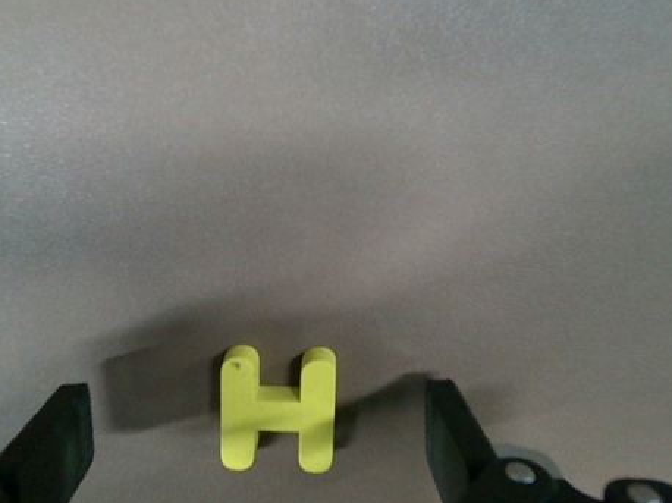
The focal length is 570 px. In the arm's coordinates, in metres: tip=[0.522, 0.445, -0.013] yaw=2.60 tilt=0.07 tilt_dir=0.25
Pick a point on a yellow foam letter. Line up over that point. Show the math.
Yellow foam letter: at (256, 408)
Spot straight below the gripper: (259, 389)
Offset right in the image ~ 0.001 m
Offset up in the image ~ 0.005 m, ignoring height (the point only appears below the landing spot because of the viewpoint)
Image right, in the arm's axes = (cos(yaw), sin(yaw)) = (cos(2.60), sin(2.60)) = (-0.857, 0.516)
Image up, in the arm's axes = (-sin(yaw), cos(yaw)) = (-0.516, -0.857)
Move = offset right * image right + offset up * image up = 0.001 * (-0.857, 0.516) + 0.005 * (-0.516, -0.857) = (-0.003, -0.004) m
Goal = tip + move = (0.522, 0.445) + (-0.003, -0.004) = (0.519, 0.441) m
Distance to move = sqrt((-0.003)**2 + (-0.004)**2) = 0.005 m
Lined up before the move (within 0.02 m)? 0.005 < 0.02, so yes
